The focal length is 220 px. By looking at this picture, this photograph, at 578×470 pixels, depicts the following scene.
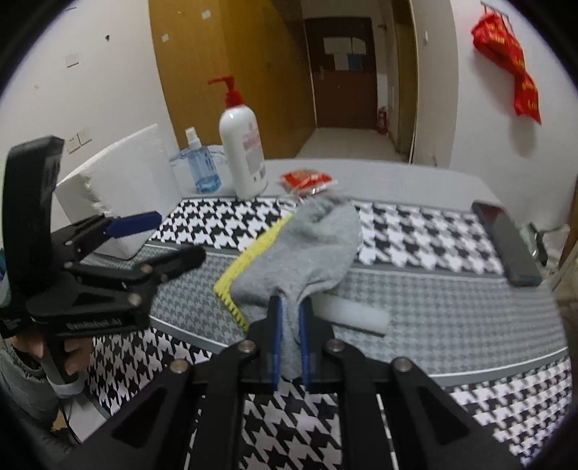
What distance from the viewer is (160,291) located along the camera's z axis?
8.87 inches

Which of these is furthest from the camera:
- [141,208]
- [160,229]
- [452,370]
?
[160,229]

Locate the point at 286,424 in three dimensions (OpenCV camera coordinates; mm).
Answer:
(-2, 127, 120)

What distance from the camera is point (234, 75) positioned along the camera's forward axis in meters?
1.054

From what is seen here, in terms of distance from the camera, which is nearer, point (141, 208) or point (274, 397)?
point (274, 397)

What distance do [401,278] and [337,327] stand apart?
84 mm

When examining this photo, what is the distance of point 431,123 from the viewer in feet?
3.694

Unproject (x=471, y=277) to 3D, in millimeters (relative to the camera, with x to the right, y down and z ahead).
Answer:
(200, 35, 180)

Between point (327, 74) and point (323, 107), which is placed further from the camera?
point (323, 107)

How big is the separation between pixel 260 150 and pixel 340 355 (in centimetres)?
32.9

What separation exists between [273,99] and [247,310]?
2033 mm

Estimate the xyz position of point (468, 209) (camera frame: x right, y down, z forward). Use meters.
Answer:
(0.285, -0.058, 0.264)

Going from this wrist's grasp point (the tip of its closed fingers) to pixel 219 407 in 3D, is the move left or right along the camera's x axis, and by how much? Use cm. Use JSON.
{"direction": "left", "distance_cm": 2.0}

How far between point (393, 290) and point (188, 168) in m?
0.570

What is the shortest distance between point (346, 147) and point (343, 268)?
2.842m

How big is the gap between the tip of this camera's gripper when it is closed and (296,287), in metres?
0.013

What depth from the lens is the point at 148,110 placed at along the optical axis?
3.524 ft

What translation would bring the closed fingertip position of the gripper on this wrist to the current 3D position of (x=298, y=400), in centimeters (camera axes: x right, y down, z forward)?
(0.6, 7.6, 0.4)

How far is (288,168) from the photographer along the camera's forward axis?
0.418m

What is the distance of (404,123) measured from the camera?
6.749 feet

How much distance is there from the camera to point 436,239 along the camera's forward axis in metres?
0.230

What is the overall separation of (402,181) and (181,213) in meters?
0.390

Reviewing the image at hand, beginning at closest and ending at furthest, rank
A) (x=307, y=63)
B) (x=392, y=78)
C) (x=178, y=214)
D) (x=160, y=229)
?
1. (x=160, y=229)
2. (x=178, y=214)
3. (x=392, y=78)
4. (x=307, y=63)

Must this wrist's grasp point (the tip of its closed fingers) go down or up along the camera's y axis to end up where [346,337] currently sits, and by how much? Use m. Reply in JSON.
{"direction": "down", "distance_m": 0.039}

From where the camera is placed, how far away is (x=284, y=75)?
1792 mm

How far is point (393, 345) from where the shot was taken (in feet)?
0.501
